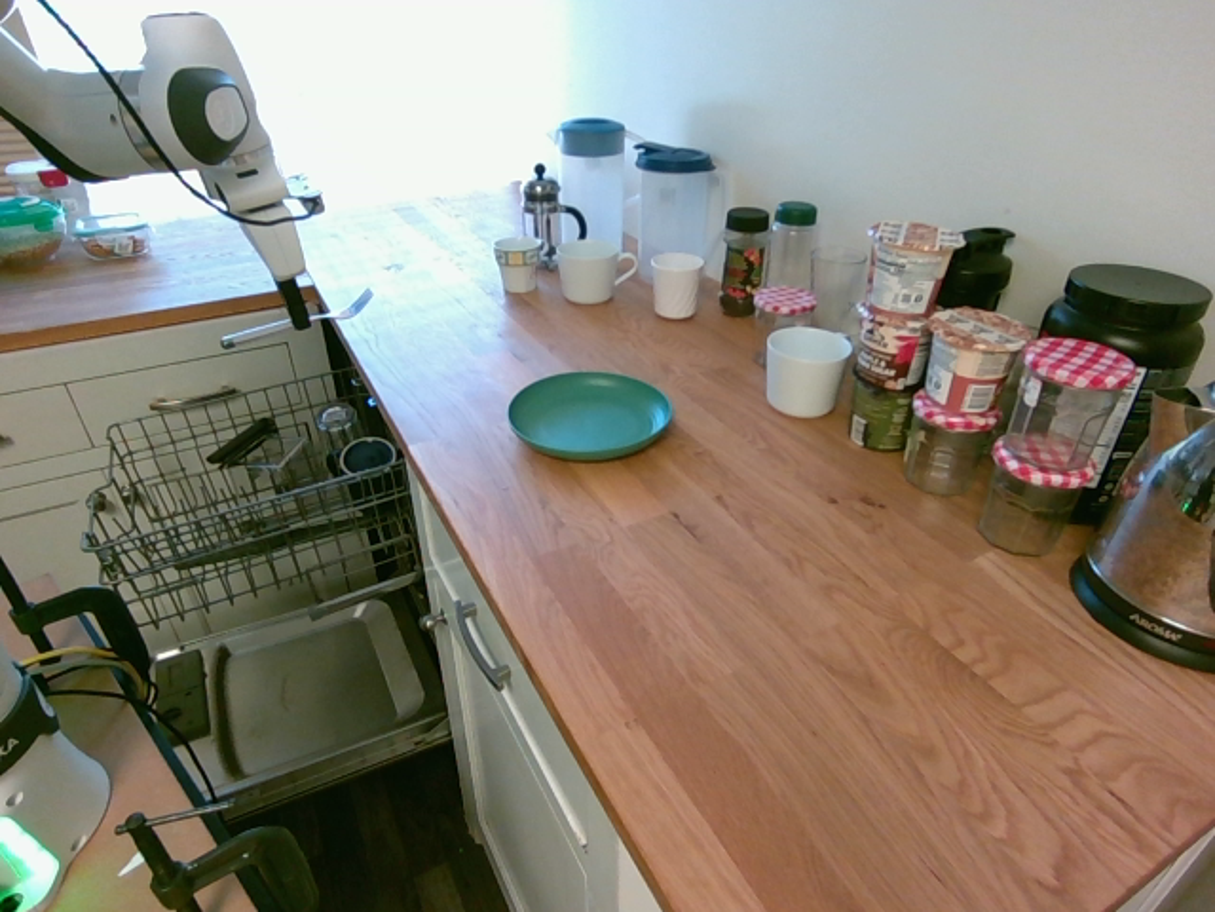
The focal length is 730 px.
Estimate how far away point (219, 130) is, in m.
0.709
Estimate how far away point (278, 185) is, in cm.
78.3
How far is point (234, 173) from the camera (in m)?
0.787
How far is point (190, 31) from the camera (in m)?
0.712
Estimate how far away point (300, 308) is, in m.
0.931
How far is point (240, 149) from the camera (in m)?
0.783
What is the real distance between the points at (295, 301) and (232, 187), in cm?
17.1
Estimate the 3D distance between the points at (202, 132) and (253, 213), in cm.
10.5
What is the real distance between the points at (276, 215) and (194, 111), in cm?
12.9
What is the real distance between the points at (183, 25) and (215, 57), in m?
0.035
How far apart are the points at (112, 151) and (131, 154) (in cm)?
1.6
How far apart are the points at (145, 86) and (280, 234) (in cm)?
17.4
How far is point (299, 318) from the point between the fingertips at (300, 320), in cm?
1.3
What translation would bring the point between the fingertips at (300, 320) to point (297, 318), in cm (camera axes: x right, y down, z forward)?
0.1, 0.0, -1.4
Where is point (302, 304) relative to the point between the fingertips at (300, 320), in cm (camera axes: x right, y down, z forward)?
1.2, -1.5, -2.2
